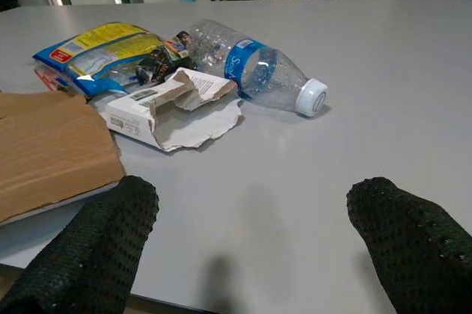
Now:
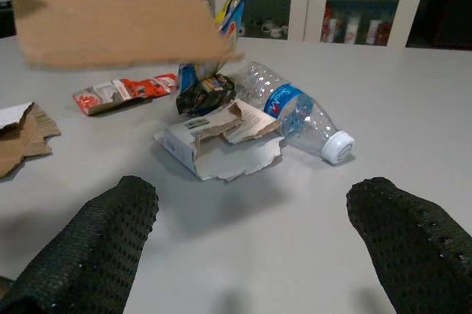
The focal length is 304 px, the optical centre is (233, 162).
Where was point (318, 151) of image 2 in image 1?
[290, 105]
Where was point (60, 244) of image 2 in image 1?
on the gripper
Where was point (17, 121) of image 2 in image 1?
out of view
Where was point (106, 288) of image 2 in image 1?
on the gripper
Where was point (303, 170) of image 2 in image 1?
[275, 127]
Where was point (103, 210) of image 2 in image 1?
on the gripper
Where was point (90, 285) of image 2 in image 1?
on the gripper
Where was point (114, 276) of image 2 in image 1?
on the gripper
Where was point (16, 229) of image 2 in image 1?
out of view
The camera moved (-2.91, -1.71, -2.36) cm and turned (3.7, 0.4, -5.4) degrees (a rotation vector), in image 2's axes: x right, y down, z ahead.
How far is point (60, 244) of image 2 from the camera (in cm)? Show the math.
In image 1: it moves with the camera, so can't triangulate
Estimated depth ~ 6.4 cm
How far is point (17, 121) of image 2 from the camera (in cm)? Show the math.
In image 1: out of view, so can't triangulate
Estimated depth ~ 33.2 cm
